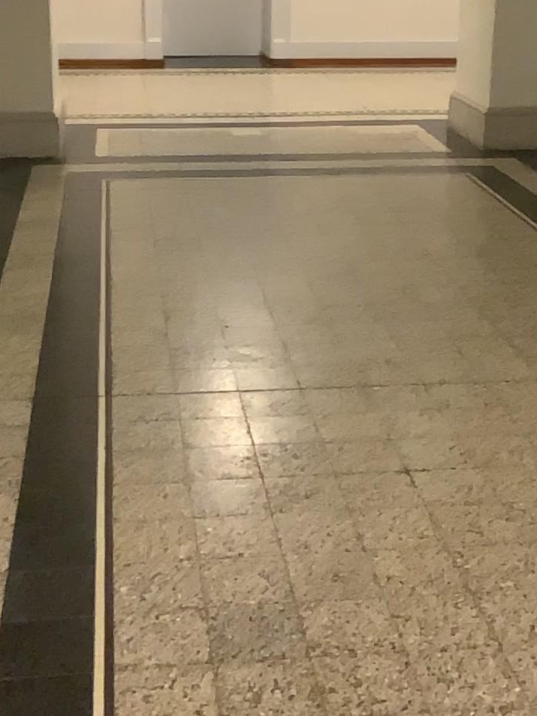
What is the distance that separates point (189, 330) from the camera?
14.6 ft

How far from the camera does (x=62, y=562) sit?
2950 millimetres

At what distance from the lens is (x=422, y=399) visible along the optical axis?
153 inches

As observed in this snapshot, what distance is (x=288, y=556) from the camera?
2986mm

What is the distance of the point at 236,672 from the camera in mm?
2559

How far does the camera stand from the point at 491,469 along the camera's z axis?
344cm

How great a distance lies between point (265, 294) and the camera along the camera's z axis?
15.8 ft

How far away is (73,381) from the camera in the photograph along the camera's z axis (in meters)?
3.95

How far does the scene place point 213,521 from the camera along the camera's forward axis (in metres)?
3.14
